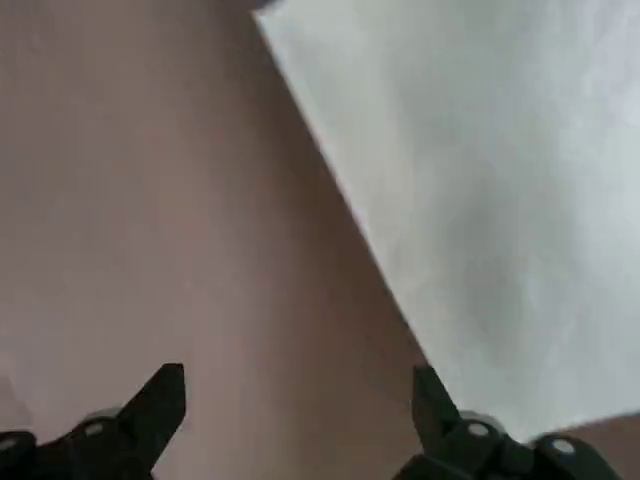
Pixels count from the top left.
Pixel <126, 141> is 0.0 centimeters above the work surface.
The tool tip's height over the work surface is 22.8 centimeters.
